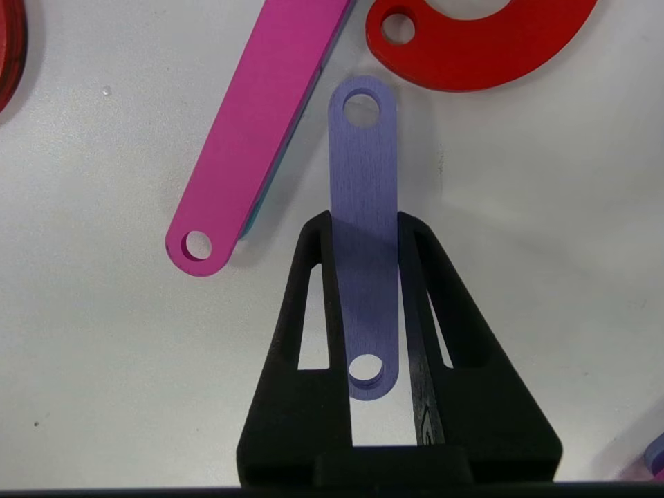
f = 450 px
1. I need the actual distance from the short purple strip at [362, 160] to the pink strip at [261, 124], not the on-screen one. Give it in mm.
31
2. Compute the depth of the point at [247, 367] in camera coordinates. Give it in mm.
157
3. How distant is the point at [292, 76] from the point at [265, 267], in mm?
60
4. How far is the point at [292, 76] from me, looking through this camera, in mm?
122
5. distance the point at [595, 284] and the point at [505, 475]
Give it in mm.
95
